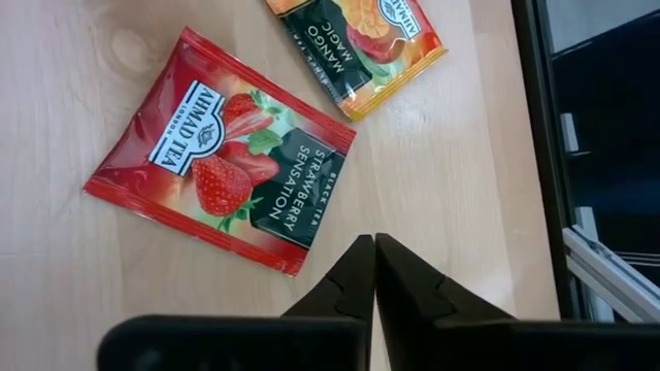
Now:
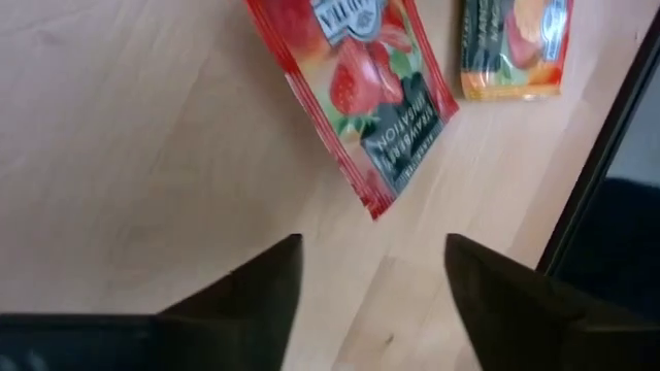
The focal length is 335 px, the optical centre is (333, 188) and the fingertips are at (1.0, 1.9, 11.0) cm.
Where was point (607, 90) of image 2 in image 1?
[498, 9]
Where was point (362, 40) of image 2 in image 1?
[210, 153]
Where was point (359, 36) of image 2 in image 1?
[205, 152]
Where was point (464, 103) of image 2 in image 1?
[357, 123]
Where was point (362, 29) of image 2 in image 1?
[206, 144]
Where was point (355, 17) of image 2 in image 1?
[194, 140]
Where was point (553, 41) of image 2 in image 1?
[405, 20]
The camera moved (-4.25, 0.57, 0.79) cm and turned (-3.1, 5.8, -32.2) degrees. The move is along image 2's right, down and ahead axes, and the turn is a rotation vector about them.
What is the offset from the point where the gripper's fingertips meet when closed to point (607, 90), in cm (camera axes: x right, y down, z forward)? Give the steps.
Same point in image 1: (498, 9)
Lens distortion: small
Without the rotation = (498, 9) rotated by (3.1, -5.8, 32.2) degrees = (533, 101)
Disparity in x = 533 − 607 = -74 px
Pixels from centre = 533 − 333 = 200 px
Depth = (focal length × move right − pixels from centre × move ahead) ÷ disparity = (335 × (-4.25) − 200 × 0.79) ÷ (-74) = (-1423.75 − 158) ÷ (-74) = -1581.75 ÷ (-74) = 21.4 cm
Right of the camera ≈ 17.8 cm
Down from the camera ≈ -6.4 cm
From the fingertips = (right, down, depth) − fingertips = (17.8, -6.4, 21.4) − (1.0, 1.9, 11.0) = (16.8, -8.3, 10.4) cm
If I closed now, would that point be between the fingertips? no
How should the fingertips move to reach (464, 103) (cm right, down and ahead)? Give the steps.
Same point in image 1: (357, 123)
Lens distortion: small
Without the rotation = (357, 123) rotated by (3.1, -5.8, 32.2) degrees = (361, 119)
Disparity in x = 361 − 464 = -103 px
Pixels from centre = 361 − 333 = 28 px
Depth = (focal length × move right − pixels from centre × move ahead) ÷ disparity = (335 × (-4.25) − 28 × 0.79) ÷ (-103) = (-1423.75 − 22.12) ÷ (-103) = -1445.87 ÷ (-103) = 14.0 cm
Right of the camera = (x − centre x) × depth ÷ focal length = (464 − 333) × 14.0 ÷ 335 = 5.5 cm
Down from the camera = (y − centre y) × depth ÷ focal length = (103 − 188) × 14.0 ÷ 335 = -3.6 cm
From the fingertips = (right, down, depth) − fingertips = (5.5, -3.6, 14.0) − (1.0, 1.9, 11.0) = (4.5, -5.5, 3.0) cm
If I closed now, would that point be between the fingertips? no
